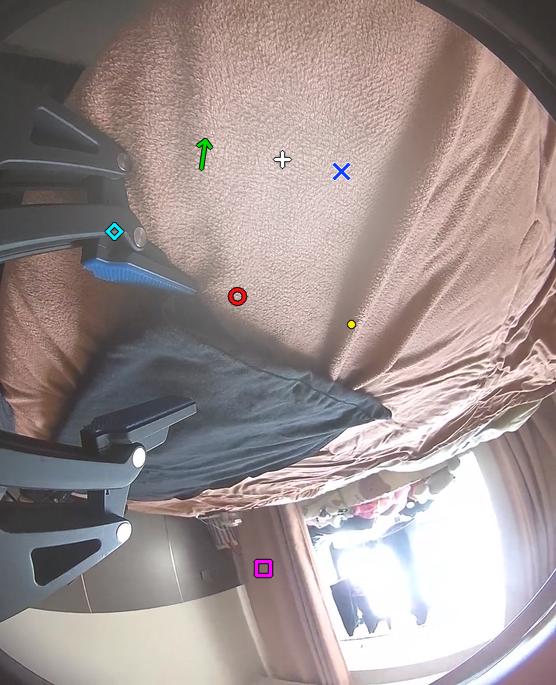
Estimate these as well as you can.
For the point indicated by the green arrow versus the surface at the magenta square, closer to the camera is the point indicated by the green arrow.
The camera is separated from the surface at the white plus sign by seven centimetres.
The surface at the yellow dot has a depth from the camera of fourteen centimetres.
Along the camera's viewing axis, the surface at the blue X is eight centimetres out.
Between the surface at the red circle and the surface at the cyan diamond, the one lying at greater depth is the surface at the red circle.
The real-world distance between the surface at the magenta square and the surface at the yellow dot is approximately two hundred seventeen centimetres.
